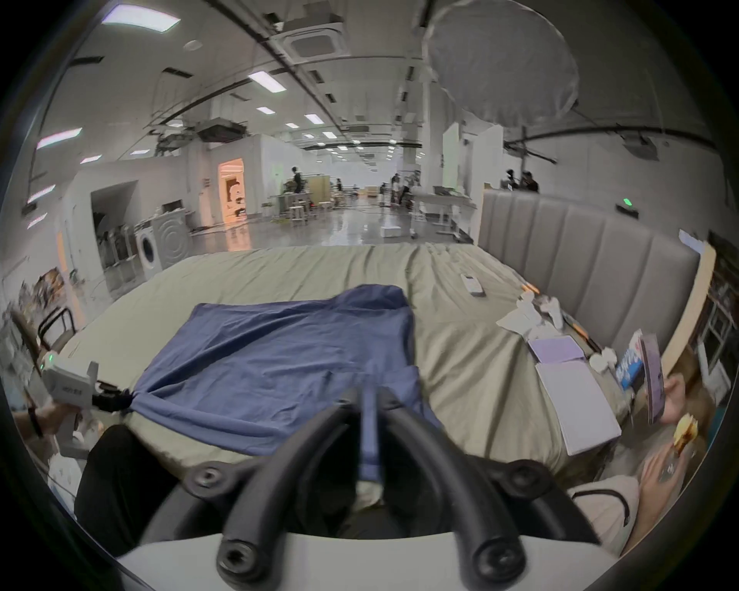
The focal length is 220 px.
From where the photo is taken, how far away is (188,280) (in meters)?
0.79

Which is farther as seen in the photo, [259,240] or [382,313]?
[259,240]

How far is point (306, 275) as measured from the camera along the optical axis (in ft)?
2.60

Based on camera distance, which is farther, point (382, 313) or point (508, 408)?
point (382, 313)

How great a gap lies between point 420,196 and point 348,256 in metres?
2.76

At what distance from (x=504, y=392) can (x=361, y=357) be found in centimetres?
27.6

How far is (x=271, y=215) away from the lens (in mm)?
5995

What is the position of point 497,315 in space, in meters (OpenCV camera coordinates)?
(0.347, 0.055, 0.531)

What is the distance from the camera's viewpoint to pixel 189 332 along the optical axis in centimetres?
45.7

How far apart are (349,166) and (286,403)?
8070 millimetres

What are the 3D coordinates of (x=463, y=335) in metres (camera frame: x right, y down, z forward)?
(0.213, 0.092, 0.465)

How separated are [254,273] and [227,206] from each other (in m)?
7.80

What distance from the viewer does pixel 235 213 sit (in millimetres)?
6499

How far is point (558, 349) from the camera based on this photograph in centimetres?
38.5

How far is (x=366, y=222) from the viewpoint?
481.5cm

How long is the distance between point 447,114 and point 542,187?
14.084 feet

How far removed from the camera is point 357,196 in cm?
690.0

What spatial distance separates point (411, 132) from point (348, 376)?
27.562 feet

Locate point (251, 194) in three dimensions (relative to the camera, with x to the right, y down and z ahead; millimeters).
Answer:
(-3963, -3402, 6128)

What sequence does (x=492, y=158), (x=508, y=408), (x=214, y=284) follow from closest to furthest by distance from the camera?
(x=508, y=408) → (x=214, y=284) → (x=492, y=158)

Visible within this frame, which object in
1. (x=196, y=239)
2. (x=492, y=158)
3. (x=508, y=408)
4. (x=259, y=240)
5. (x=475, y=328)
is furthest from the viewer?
(x=196, y=239)

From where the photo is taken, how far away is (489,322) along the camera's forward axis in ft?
1.67

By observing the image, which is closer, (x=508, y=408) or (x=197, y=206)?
(x=508, y=408)
